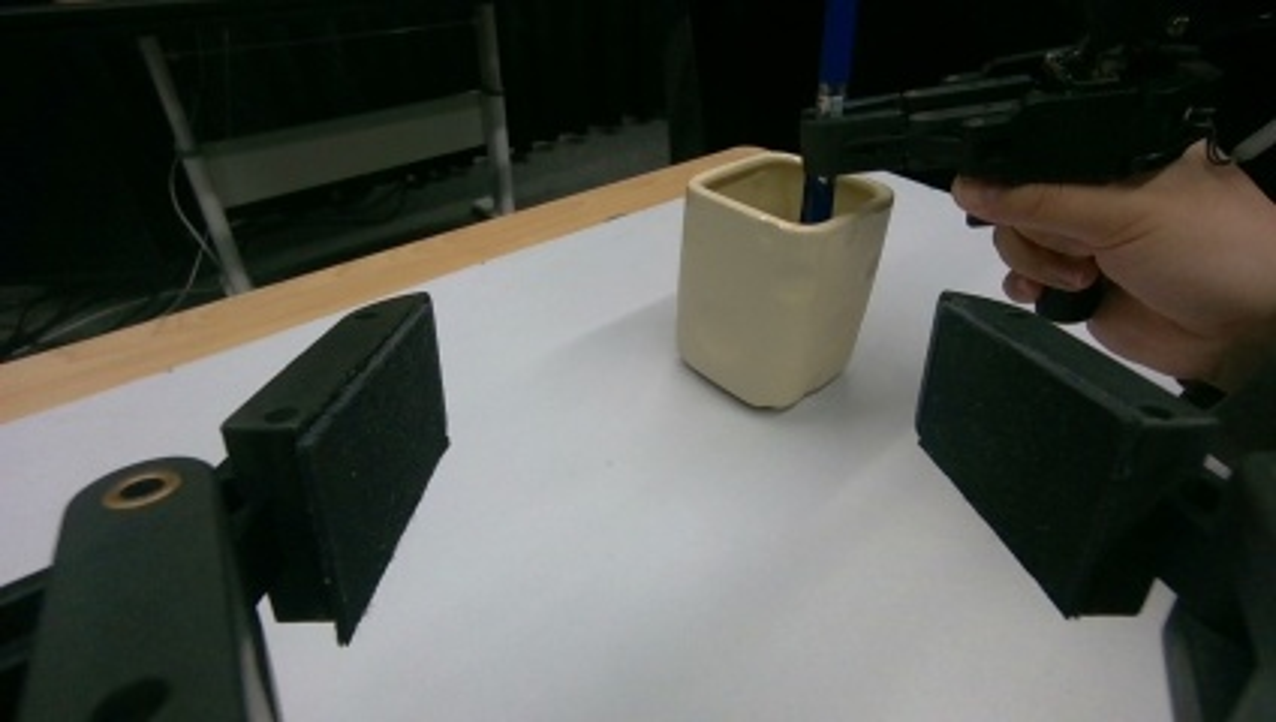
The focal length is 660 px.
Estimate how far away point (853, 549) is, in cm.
27.7
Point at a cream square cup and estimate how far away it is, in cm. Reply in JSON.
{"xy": [774, 284], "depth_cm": 29.7}
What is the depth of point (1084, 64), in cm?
25.3
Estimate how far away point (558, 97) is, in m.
2.391
